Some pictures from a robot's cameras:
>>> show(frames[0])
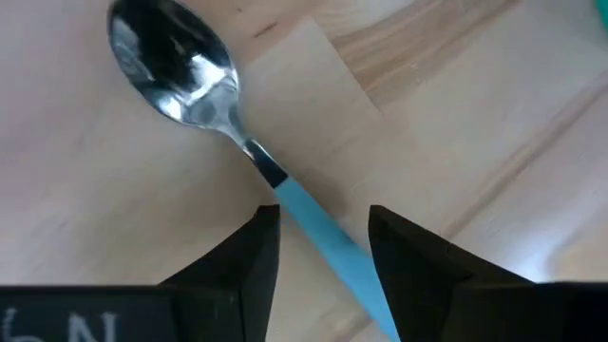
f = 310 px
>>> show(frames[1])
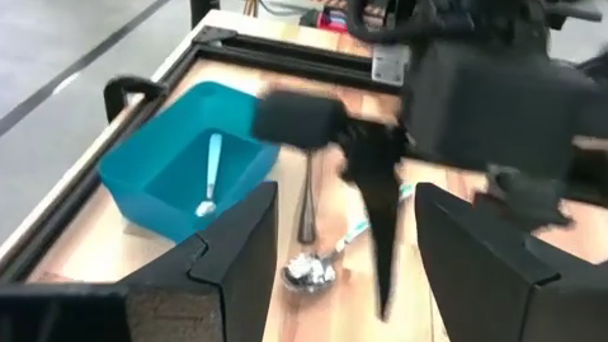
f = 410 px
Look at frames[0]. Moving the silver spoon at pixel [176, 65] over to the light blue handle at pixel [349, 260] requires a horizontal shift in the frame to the right.
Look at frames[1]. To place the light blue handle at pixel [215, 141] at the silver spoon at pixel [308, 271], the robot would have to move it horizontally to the right in the image.
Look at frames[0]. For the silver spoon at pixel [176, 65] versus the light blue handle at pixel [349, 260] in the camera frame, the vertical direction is up.
